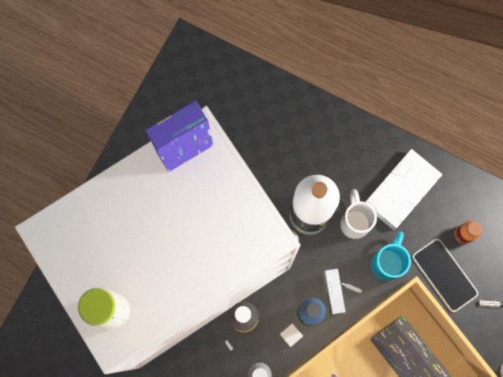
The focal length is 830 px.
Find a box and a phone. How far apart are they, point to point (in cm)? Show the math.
Box: pixel (403, 189), depth ≈ 184.4 cm
Phone: pixel (445, 275), depth ≈ 183.8 cm
Gap across the image ≈ 21.0 cm
Depth gap = 184.4 - 183.8 = 0.6 cm
Straight-line distance = sqrt(gap across the image^2 + depth gap^2) = sqrt(21.0^2 + 0.6^2) = 21.0 cm
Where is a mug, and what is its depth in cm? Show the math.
Location: (357, 217)
Edge pixels: (352, 238), (364, 202)
Apparent size = sqrt((364 - 352)^2 + (238 - 202)^2) = 38 px
True size ≈ 8.6 cm
Distance from the camera = focal length * true size / apparent size = 830 * 8.6 / 38 = 187.8 cm
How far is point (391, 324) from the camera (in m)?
1.746
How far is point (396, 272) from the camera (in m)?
1.844
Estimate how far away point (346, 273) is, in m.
1.848
